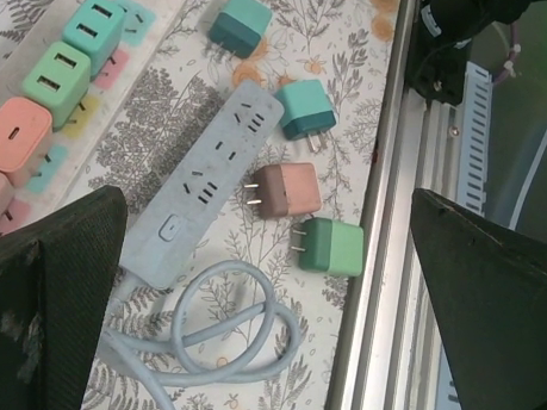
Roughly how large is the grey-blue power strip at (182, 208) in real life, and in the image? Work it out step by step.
Actual size ~ 17.1 cm
Endpoints: (138, 276), (262, 90)
Size in pixels = sqrt((262 - 138)**2 + (276 - 90)**2) = 224 px
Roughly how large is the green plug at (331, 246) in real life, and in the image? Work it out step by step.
Actual size ~ 5.0 cm
Endpoints: (302, 244), (364, 250)
Size in pixels = sqrt((364 - 302)**2 + (250 - 244)**2) = 62 px
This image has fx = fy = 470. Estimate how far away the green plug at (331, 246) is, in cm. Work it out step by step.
Depth = focal length * actual size / size in pixels = 470 * 5.0 / 62 = 37.9 cm
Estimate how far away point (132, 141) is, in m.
0.357
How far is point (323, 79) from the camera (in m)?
0.445
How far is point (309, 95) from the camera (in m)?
0.400
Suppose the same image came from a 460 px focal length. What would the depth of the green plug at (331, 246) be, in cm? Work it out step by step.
Depth = focal length * actual size / size in pixels = 460 * 5.0 / 62 = 37.1 cm
